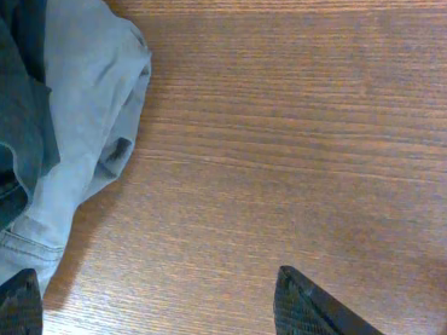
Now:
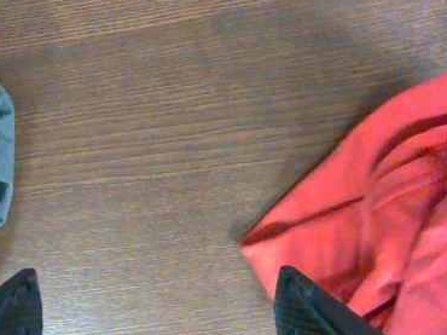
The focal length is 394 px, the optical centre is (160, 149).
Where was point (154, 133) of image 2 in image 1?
[286, 123]
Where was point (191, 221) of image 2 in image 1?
[304, 222]
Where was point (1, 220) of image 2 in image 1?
[115, 176]
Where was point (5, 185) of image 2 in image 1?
[127, 143]
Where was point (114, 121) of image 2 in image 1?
[247, 103]
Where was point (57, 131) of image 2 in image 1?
[187, 101]
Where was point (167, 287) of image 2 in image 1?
[262, 281]
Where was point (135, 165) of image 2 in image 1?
[259, 151]
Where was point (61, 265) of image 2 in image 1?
[161, 232]
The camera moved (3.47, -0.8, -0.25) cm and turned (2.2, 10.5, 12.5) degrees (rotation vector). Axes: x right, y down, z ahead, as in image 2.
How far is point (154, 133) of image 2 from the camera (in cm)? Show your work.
Match in image 1: (286, 123)
Lens distortion: small
Corrected for the turn = (286, 123) rotated by (-2.2, -10.5, -12.5) degrees = (204, 121)
Disparity in x = 204 - 154 = 50 px
Pixels from centre = 204 - 160 = 44 px
Depth = (focal length * move right - pixels from centre * move ahead) / disparity = (394 * 3.47 - 44 * (-0.25)) / 50 = (1367.18 - (-11)) / 50 = 1378.18 / 50 = 27.6 cm
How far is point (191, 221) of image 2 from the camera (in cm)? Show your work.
Match in image 1: (304, 222)
Lens distortion: small
Corrected for the turn = (304, 222) rotated by (-2.2, -10.5, -12.5) degrees = (241, 210)
Disparity in x = 241 - 191 = 50 px
Pixels from centre = 241 - 160 = 81 px
Depth = (focal length * move right - pixels from centre * move ahead) / disparity = (394 * 3.47 - 81 * (-0.25)) / 50 = (1367.18 - (-20.25)) / 50 = 1387.43 / 50 = 27.7 cm
